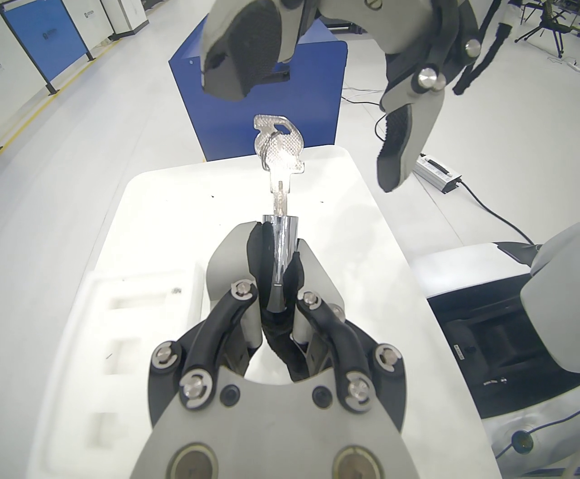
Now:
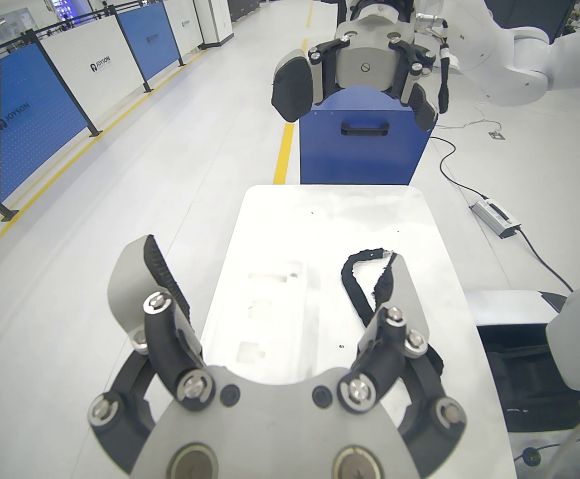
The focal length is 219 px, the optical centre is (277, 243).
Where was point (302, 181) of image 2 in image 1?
[206, 160]
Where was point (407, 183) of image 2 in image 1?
[331, 142]
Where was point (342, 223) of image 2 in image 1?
[251, 203]
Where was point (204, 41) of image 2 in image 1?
[114, 31]
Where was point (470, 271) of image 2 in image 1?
[418, 233]
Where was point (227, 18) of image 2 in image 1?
[138, 5]
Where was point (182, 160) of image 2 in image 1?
[94, 163]
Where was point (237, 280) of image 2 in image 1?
[93, 315]
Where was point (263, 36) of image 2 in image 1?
[181, 19]
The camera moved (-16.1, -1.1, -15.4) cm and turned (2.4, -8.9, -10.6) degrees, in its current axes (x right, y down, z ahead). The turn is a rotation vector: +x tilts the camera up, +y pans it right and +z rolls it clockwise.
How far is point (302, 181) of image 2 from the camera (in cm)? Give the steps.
Same point in image 1: (206, 160)
Lens distortion: small
With the camera's turn undone = (206, 160) rotated by (-2.4, 8.9, 10.6) degrees = (257, 165)
Parallax in x = 257 − 302 = -45 px
Pixels from centre = 257 − 277 = -20 px
Depth = (focal length × move right − pixels from centre × move ahead) ÷ parallax = (219 × (-16.1) − (-20) × (-15.4)) ÷ (-45) = (-3525.9 − 308) ÷ (-45) = -3833.9 ÷ (-45) = 85.2 cm
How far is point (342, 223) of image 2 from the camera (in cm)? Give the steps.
Same point in image 1: (251, 203)
Lens distortion: small
With the camera's turn undone = (251, 203) rotated by (-2.4, 8.9, 10.6) degrees = (292, 212)
Parallax in x = 292 − 342 = -50 px
Pixels from centre = 292 − 277 = 15 px
Depth = (focal length × move right − pixels from centre × move ahead) ÷ parallax = (219 × (-16.1) − 15 × (-15.4)) ÷ (-50) = (-3525.9 − (-231)) ÷ (-50) = -3294.9 ÷ (-50) = 65.9 cm
